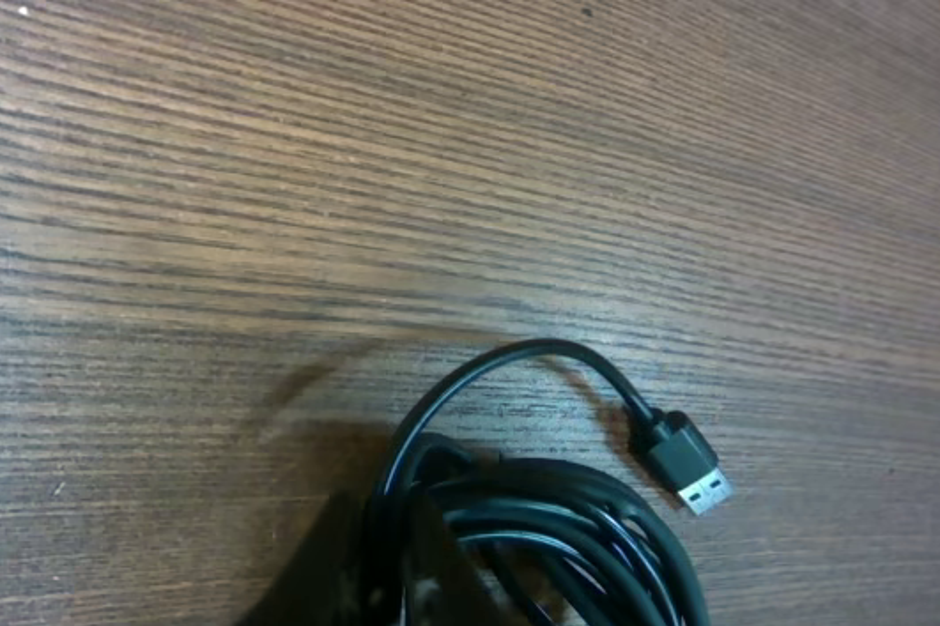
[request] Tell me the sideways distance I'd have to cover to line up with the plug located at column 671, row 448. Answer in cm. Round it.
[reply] Approximately 7cm right.
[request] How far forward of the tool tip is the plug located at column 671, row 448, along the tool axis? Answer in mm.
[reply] Around 39mm forward.
